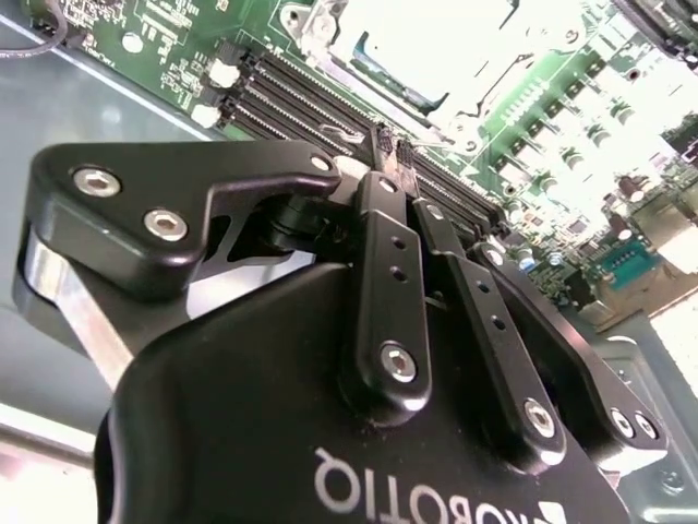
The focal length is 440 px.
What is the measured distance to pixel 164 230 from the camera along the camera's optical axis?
75 millimetres

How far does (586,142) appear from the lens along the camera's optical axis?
19.3cm

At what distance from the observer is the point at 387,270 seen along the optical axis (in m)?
0.09

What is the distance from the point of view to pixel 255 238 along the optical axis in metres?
0.12

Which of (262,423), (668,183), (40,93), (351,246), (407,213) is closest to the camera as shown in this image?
(262,423)

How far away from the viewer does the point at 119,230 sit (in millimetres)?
71

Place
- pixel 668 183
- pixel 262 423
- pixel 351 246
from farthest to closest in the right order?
pixel 668 183 → pixel 351 246 → pixel 262 423

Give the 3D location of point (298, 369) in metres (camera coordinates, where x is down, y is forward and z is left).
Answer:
(0.018, 0.071, 0.008)

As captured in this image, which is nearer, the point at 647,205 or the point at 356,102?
the point at 356,102

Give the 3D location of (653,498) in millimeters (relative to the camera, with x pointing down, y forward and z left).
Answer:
(87, 157, -113)

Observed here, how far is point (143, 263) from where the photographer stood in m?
0.07

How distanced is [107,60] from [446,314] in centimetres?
18.3

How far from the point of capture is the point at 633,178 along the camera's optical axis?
0.661 ft

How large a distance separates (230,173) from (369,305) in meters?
0.04

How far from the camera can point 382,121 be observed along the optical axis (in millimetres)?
194

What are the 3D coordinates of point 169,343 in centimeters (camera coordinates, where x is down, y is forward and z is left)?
(1.2, 6.4, 2.6)

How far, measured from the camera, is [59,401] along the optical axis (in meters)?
0.09

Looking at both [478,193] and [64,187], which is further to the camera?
[478,193]

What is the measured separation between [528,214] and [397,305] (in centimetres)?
15.8

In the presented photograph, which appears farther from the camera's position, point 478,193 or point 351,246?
point 478,193

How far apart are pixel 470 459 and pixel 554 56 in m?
0.16

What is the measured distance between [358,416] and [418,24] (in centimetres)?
14.9

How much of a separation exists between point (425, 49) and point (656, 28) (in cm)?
8.5
